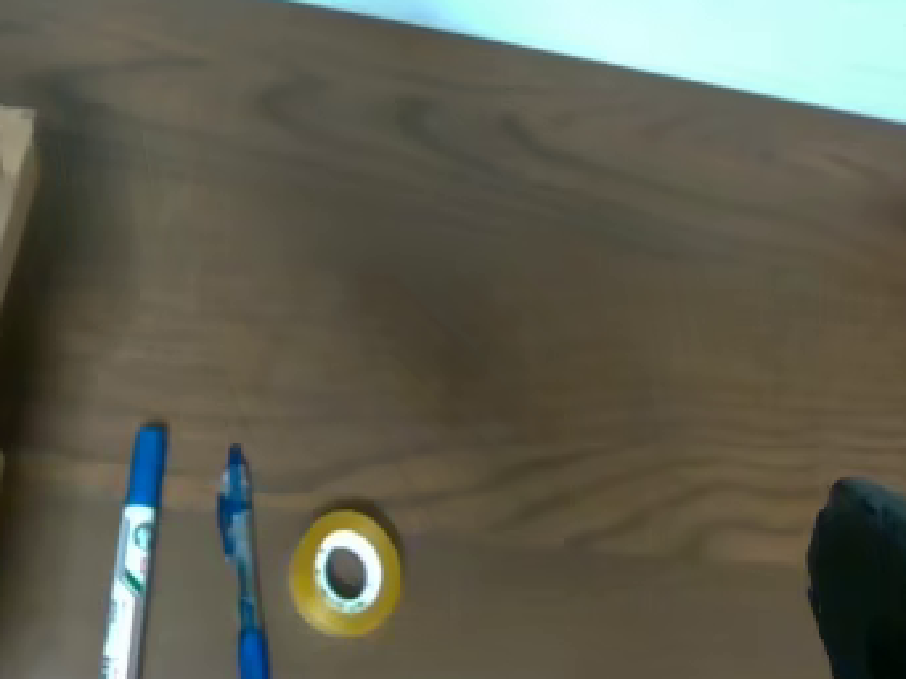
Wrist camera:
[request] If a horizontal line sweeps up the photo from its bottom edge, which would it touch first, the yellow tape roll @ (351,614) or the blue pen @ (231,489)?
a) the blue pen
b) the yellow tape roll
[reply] b
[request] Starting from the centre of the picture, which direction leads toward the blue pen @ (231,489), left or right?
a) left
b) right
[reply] a
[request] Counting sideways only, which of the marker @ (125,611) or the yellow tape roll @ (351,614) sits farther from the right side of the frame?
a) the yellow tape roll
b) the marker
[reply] b
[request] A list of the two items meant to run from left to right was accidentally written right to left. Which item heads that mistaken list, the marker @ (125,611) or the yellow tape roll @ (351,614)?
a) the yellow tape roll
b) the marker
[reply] a
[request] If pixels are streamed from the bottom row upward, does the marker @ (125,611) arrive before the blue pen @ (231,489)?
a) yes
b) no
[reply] a
